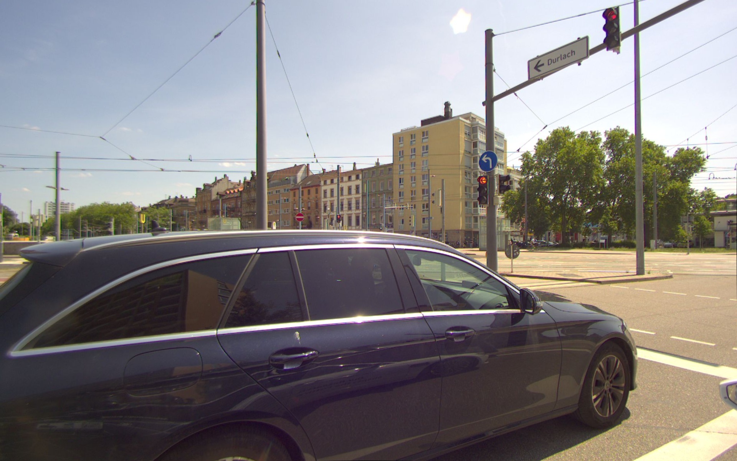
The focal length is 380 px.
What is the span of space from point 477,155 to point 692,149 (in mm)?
77980

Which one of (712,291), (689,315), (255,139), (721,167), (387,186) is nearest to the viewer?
(689,315)

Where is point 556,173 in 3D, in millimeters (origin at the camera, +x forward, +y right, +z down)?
(61492, 30178, -9343)

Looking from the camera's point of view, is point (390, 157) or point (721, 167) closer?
point (721, 167)

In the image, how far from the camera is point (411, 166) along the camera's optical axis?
249 ft

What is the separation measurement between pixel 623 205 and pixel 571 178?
1181 cm

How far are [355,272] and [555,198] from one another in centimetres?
8125

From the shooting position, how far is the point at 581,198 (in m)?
71.9

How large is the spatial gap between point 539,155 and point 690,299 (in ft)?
203

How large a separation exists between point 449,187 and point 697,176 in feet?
147

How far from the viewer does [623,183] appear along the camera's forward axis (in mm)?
61003

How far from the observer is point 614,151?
63.3m

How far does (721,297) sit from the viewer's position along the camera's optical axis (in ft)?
30.2

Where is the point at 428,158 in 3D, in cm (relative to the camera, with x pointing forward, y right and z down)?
(7240, 1097, -1384)

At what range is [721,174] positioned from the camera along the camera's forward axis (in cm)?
2492

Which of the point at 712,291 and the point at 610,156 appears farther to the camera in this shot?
the point at 610,156

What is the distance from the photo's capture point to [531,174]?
66.5 metres

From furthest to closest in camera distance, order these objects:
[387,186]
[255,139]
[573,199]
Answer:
[387,186] → [573,199] → [255,139]

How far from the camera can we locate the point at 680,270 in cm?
1575

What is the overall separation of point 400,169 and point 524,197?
24816 mm

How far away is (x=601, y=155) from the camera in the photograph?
229 feet

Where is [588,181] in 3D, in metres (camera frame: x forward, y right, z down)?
(60.50, 34.81, -7.89)

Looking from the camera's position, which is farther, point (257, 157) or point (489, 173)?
point (489, 173)
